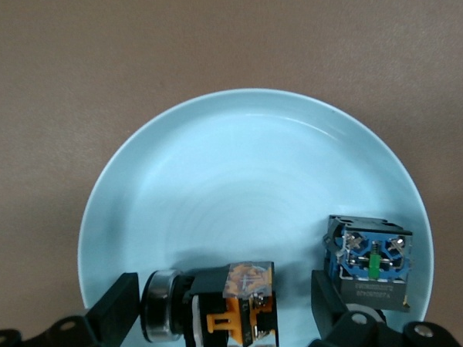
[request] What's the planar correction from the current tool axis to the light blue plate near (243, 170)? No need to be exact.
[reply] 0.01 m to the right and 0.06 m up
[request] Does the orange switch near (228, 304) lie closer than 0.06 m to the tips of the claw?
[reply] yes
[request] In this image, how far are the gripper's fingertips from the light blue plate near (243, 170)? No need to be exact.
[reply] 0.06 m
